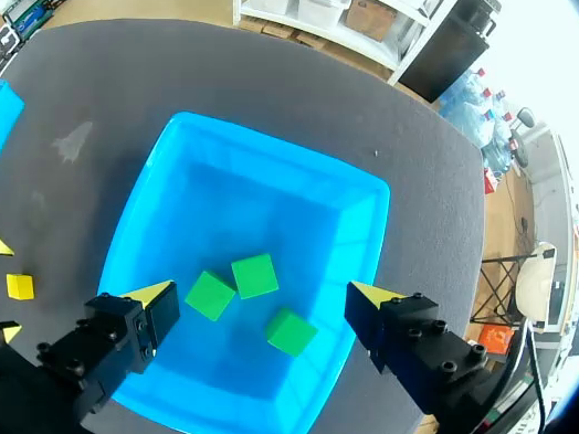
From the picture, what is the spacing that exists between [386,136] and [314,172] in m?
0.149

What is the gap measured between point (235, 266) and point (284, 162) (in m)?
0.082

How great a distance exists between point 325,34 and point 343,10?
229 millimetres

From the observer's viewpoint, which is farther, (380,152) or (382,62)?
(382,62)

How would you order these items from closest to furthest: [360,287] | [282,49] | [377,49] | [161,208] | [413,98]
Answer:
1. [360,287]
2. [161,208]
3. [282,49]
4. [413,98]
5. [377,49]

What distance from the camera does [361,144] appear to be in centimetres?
24.4

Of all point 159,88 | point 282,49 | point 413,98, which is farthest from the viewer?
point 413,98

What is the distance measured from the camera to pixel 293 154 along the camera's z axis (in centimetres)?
14.8

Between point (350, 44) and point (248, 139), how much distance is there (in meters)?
1.366

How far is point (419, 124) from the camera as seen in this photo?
269 millimetres

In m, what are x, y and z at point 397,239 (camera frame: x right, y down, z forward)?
(0.116, 0.025, 0.232)

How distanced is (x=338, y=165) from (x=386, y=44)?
153.6 cm

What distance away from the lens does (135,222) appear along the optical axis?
0.438 feet

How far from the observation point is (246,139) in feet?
0.475

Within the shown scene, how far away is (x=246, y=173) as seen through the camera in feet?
0.650

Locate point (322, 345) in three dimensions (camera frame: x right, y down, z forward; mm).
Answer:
(27, 100, 162)

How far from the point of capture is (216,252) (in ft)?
0.635

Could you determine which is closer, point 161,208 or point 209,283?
point 209,283

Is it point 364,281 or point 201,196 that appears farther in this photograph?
point 201,196

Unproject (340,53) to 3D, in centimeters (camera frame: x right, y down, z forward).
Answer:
(35.3, -103.6, 120.4)

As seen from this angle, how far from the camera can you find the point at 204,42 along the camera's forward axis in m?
0.241

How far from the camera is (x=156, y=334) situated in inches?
2.84

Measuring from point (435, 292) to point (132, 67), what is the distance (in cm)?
49.2
